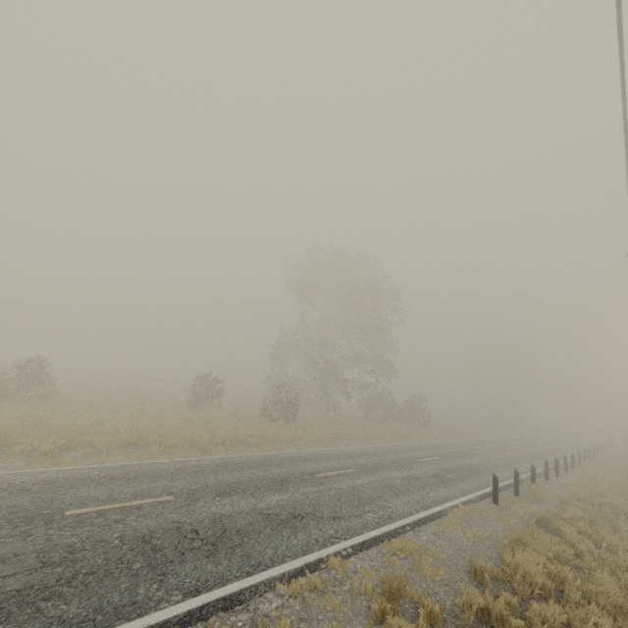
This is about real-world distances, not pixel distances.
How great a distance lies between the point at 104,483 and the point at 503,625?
939cm

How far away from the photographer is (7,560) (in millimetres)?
4973

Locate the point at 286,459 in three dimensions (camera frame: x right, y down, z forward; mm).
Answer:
(-1188, 6189, 13336)

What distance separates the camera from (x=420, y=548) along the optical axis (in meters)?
7.54

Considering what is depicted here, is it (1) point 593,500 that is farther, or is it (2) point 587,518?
(1) point 593,500

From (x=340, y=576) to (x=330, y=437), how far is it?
52.6 feet

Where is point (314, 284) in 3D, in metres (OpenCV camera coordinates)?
(0.05, -3.29, 34.53)

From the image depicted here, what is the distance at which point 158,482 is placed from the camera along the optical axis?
895 centimetres

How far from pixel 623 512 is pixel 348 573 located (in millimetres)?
13031

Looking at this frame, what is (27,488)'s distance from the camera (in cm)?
759

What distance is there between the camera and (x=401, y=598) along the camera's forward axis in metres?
5.76

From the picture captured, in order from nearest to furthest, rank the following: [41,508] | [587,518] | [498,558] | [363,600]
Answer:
[363,600]
[41,508]
[498,558]
[587,518]

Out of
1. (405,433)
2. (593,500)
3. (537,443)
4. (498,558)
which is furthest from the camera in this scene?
(537,443)

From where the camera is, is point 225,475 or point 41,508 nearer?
point 41,508

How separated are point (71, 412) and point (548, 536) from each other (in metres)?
22.1

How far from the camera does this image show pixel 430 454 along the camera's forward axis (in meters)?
18.4

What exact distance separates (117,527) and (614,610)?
9.68 metres

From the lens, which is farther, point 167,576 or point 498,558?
point 498,558

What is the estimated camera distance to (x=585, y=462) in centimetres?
2477

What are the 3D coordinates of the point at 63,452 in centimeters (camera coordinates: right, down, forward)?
(-898, 497, 1125)
